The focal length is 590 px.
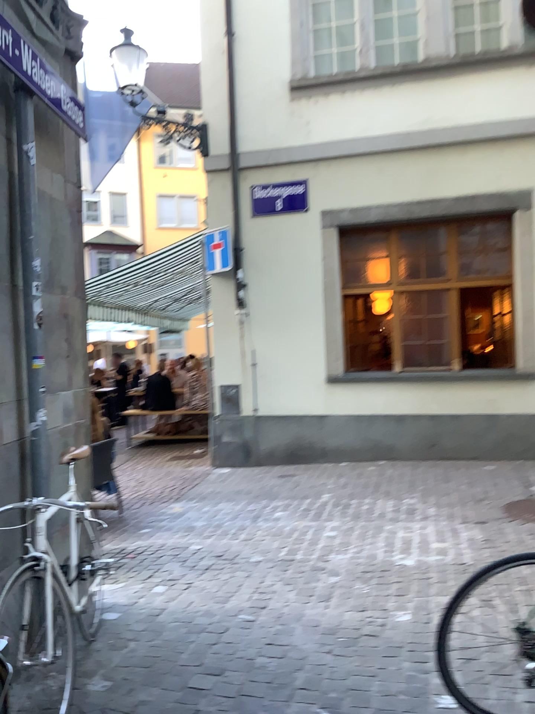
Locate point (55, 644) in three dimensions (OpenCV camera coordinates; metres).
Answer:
(-0.75, 1.05, 2.12)

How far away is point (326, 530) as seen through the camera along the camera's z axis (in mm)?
4723

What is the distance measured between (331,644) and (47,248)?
2.41 m

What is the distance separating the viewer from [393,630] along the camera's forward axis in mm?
2898

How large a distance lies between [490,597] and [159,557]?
224 centimetres

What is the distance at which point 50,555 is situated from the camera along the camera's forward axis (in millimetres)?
2236

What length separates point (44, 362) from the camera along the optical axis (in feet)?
10.0

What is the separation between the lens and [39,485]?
283 centimetres

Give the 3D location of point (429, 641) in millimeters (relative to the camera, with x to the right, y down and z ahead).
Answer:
(769, 1380, 2801)

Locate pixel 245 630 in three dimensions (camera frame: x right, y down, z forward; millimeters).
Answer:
(-106, 1411, 2977)

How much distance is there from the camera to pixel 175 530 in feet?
16.3

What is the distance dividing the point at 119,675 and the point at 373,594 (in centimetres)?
146

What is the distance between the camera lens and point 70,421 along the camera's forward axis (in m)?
3.18

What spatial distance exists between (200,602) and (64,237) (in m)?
2.18

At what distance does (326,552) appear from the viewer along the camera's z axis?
164 inches

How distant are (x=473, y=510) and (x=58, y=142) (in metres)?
4.17

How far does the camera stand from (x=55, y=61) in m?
3.27
